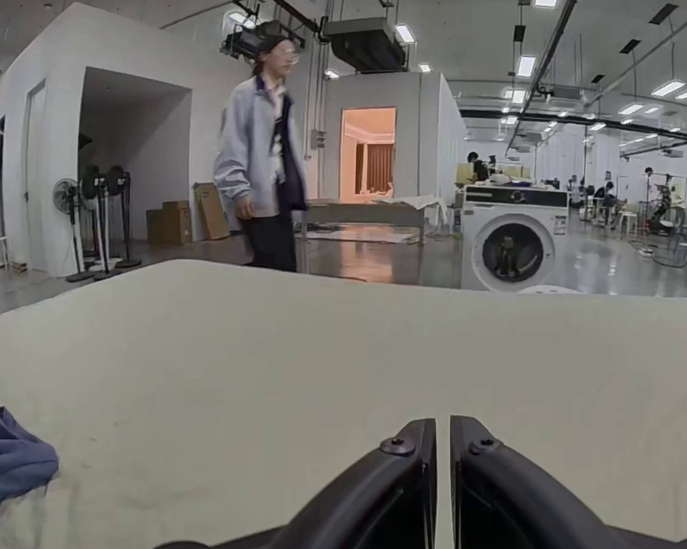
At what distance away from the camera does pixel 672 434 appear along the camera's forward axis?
0.260m

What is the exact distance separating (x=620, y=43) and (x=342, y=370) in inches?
399.93

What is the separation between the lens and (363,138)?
24.504 feet

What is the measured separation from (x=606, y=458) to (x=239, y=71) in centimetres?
708.7

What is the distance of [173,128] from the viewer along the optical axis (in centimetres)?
523.8

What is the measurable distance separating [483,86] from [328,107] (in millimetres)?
4117

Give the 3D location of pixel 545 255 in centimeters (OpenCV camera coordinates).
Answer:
(110.8, -10.3, 178.5)

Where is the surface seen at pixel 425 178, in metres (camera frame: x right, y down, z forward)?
(1.529, -1.866, 6.721)

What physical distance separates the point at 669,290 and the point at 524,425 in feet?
11.283

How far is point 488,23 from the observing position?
276.18 inches

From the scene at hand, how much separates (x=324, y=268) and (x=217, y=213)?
113.86 inches

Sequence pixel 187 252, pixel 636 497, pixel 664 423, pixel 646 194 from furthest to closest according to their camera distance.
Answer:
pixel 646 194, pixel 187 252, pixel 664 423, pixel 636 497

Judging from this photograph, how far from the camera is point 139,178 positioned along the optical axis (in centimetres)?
567.4

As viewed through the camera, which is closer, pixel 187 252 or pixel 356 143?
pixel 187 252

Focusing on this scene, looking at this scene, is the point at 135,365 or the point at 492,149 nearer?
the point at 135,365

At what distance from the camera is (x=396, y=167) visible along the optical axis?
22.495 ft

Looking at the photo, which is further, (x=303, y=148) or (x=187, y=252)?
(x=303, y=148)

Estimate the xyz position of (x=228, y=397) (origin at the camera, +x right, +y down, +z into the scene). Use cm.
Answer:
(-15.7, 15.7, 45.4)

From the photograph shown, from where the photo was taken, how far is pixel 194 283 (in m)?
1.003

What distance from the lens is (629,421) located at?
307 millimetres

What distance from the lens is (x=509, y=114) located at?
22.600 feet

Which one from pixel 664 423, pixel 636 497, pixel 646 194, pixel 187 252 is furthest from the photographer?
pixel 646 194

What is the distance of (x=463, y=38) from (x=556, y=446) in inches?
391.05
